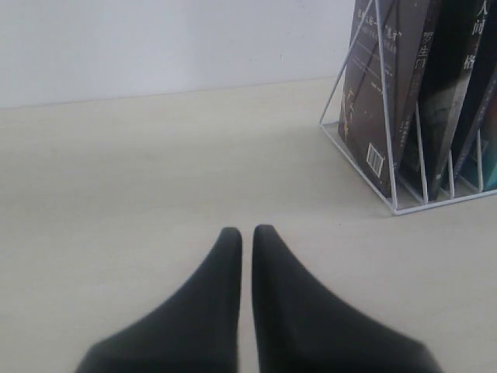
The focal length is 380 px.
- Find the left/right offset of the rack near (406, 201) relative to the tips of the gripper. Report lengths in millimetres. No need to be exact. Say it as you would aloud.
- Right by one hundred sixty-eight millimetres
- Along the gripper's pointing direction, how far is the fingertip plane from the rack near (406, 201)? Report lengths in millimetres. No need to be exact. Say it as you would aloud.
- Two hundred seventy millimetres
